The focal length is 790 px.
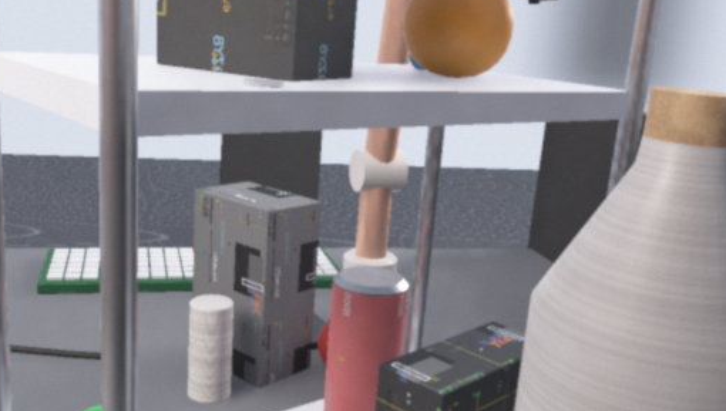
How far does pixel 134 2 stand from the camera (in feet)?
0.934

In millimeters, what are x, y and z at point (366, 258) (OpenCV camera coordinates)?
(4, 67, 985)

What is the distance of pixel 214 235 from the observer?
0.708m

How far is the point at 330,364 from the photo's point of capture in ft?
1.814

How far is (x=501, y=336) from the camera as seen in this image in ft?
1.336

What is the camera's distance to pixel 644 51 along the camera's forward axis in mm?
508

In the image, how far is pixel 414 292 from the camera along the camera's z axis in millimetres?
690

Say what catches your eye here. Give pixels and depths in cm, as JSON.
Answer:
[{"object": "box", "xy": [259, 273], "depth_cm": 67.5}, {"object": "bottle", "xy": [649, 369], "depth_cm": 24.0}]

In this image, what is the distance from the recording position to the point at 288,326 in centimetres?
70.7

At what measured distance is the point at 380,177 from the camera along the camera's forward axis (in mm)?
954

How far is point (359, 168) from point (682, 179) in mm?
717

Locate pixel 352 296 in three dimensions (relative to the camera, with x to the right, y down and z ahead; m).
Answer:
(-0.007, 0.062, 0.530)
